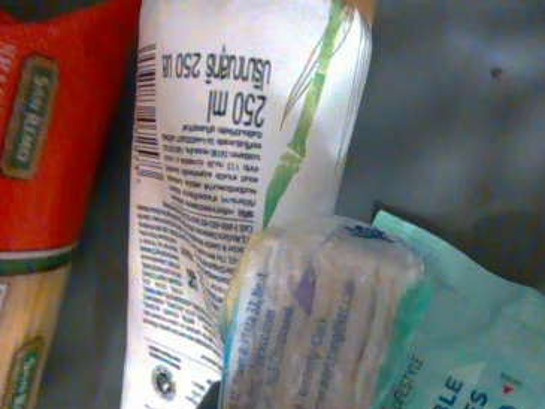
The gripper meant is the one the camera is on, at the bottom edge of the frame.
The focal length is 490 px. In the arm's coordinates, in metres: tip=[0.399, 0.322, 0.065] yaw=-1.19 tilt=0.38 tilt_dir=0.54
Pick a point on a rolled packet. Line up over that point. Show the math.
Rolled packet: at (309, 336)
Where the gripper would land: (283, 405)
Error right in the picture: about 0.005 m
Error up in the picture: about 0.024 m
Picture right, in the arm's axes = (cos(yaw), sin(yaw)) = (cos(-1.19), sin(-1.19)) = (0.372, -0.928)
Picture up, in the arm's axes = (-sin(yaw), cos(yaw)) = (0.928, 0.372)
Move = error right * picture right + error up * picture up = 0.005 * (0.372, -0.928) + 0.024 * (0.928, 0.372) = (0.024, 0.004) m
New position = tip + move = (0.399, 0.322) + (0.024, 0.004) = (0.423, 0.326) m
Length of the move = sqrt(0.024^2 + 0.004^2) = 0.024 m
Lined up before the move (within 0.02 m)? 0.024 >= 0.02, so no
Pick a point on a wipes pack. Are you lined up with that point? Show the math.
Wipes pack: at (526, 397)
Where the gripper would land: (283, 405)
Error right in the picture: about 0.049 m
Error up in the picture: about 0.001 m
Picture right, in the arm's axes = (cos(yaw), sin(yaw)) = (cos(-1.19), sin(-1.19)) = (0.372, -0.928)
Picture up, in the arm's axes = (-sin(yaw), cos(yaw)) = (0.928, 0.372)
Move = error right * picture right + error up * picture up = 0.049 * (0.372, -0.928) + 0.001 * (0.928, 0.372) = (0.019, -0.045) m
New position = tip + move = (0.399, 0.322) + (0.019, -0.045) = (0.418, 0.277) m
Length of the move = sqrt(0.019^2 + (-0.045)^2) = 0.049 m
Lined up (within 0.02 m)? 0.049 >= 0.02, so no
